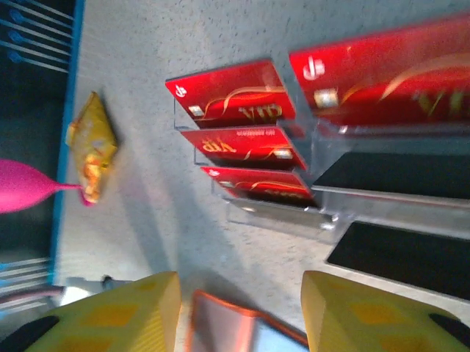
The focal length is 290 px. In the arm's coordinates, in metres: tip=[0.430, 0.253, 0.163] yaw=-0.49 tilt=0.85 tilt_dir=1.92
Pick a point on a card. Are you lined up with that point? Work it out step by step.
Card: pixel (244, 94)
Where the gripper would land if it went straight down: (366, 239)
Error right in the image ≈ -0.041 m
Error up in the image ≈ 0.087 m
Image right, in the arm's axes = (cos(yaw), sin(yaw)) = (cos(-0.49), sin(-0.49)) = (0.882, -0.471)
Image up, in the arm's axes = (-sin(yaw), cos(yaw)) = (0.471, 0.882)
Move = error right × image right + error up × image up = -0.041 × (0.882, -0.471) + 0.087 × (0.471, 0.882) = (0.005, 0.096) m
Goal = tip + move = (0.430, 0.253) + (0.005, 0.096) = (0.435, 0.349) m
Distance to move = √(0.005² + 0.096²) = 0.096 m
Lined up (within 0.02 m)? 0.096 ≥ 0.02, so no
